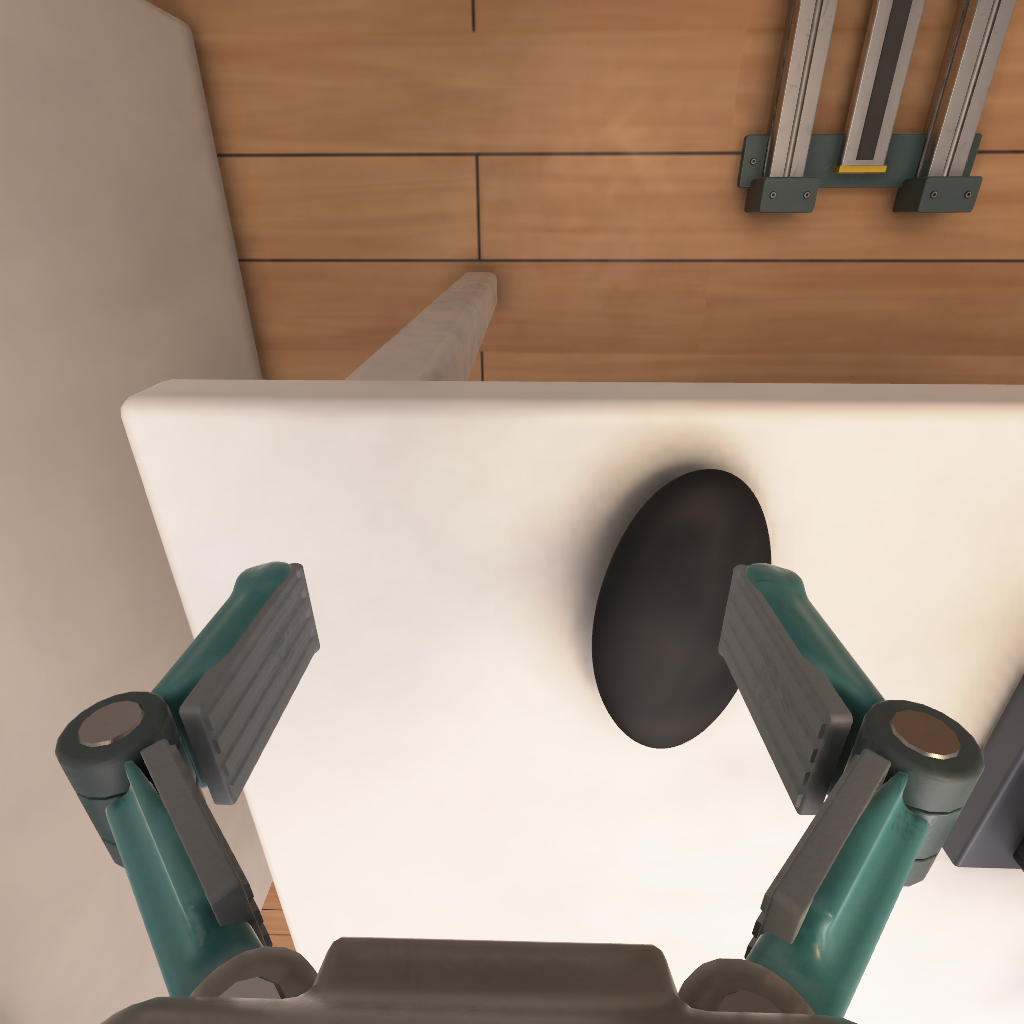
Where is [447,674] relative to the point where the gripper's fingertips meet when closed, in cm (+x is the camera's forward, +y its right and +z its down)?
(7.8, -2.5, 3.8)

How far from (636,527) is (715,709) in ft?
0.25

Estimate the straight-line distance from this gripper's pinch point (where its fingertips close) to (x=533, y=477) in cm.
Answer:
5.2

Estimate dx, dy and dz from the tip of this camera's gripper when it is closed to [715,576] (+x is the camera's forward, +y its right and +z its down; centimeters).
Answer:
(2.8, 5.7, -0.4)

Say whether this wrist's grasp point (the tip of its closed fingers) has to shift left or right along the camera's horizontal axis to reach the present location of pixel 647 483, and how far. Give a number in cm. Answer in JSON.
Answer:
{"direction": "right", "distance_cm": 4.0}

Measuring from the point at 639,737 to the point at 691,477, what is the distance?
0.309 feet

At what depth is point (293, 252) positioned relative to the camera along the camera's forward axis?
32.67 inches

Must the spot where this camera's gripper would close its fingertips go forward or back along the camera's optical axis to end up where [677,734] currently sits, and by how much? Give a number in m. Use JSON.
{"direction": "forward", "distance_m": 0.061}

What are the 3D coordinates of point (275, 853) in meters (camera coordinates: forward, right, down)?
(0.266, -0.110, 0.159)

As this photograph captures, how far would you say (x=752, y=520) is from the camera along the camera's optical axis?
16.2 centimetres

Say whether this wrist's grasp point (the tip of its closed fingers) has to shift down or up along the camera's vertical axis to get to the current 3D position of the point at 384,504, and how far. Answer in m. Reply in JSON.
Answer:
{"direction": "up", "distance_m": 0.024}

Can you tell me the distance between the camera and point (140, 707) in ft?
0.30

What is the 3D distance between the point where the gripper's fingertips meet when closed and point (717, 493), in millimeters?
65

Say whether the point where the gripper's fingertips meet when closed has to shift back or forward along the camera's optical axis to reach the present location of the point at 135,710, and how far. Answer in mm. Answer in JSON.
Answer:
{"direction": "back", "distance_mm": 45}

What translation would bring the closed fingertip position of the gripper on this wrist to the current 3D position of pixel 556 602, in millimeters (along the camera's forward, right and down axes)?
(61, 14, 9)

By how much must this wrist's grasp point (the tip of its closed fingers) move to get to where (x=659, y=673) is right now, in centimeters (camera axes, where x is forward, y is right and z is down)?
(4.1, 4.4, 2.8)

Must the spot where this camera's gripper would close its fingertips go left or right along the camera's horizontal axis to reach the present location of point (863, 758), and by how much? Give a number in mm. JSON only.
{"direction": "right", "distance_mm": 49}

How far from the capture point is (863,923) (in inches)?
2.71

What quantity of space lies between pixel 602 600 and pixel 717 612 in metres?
0.03

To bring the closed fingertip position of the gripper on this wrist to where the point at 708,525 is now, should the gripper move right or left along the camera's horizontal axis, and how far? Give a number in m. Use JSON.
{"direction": "right", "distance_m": 0.053}
